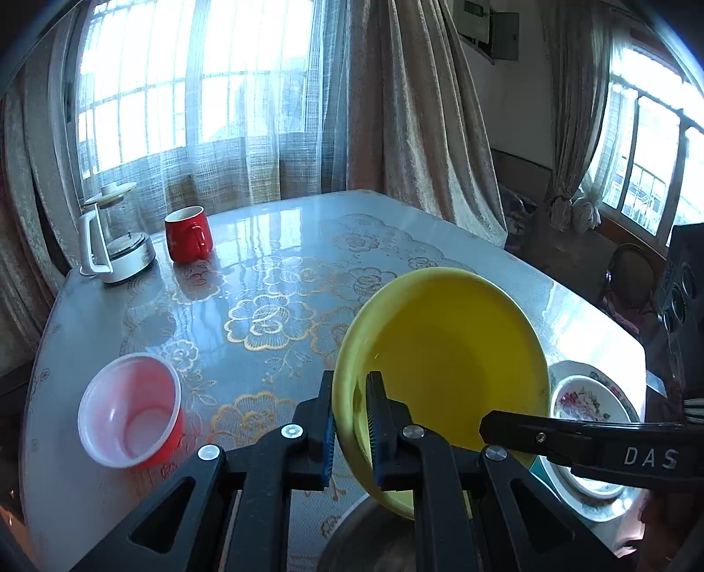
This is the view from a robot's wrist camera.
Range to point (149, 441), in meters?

Roughly 0.178 m from the viewpoint.

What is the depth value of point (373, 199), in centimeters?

78.3 cm from the camera.

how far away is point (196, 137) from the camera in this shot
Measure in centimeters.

The camera is 75.6 cm from point (196, 137).

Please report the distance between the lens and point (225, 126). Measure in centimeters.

Around 77.5 cm.

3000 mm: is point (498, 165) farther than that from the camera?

no

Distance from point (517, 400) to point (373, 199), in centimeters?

Somewhere around 76.2 cm.

